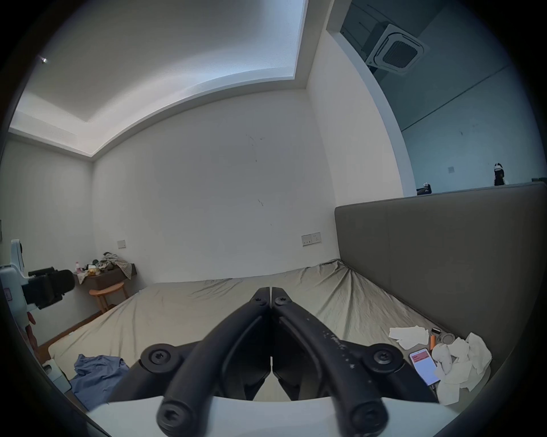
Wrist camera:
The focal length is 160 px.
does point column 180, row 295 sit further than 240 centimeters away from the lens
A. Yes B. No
B. No
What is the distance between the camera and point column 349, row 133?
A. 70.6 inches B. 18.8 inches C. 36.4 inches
C. 36.4 inches
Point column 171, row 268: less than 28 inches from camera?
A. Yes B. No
B. No
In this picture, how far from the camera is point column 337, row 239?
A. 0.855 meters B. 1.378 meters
B. 1.378 meters
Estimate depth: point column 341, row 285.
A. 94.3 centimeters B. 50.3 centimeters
A. 94.3 centimeters
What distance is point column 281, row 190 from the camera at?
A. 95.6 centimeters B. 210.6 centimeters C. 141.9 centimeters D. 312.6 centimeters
C. 141.9 centimeters
